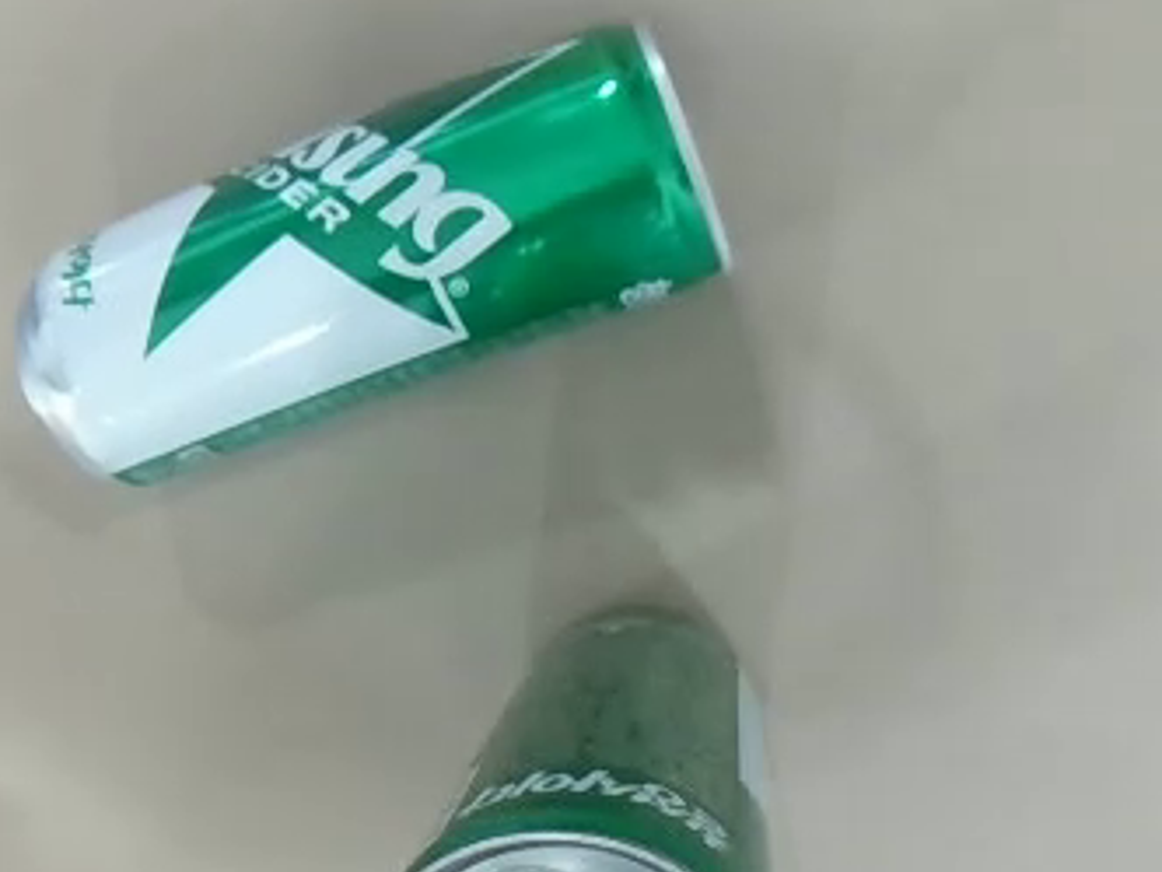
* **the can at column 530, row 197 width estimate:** 0.05 m.
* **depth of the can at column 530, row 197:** 0.21 m.
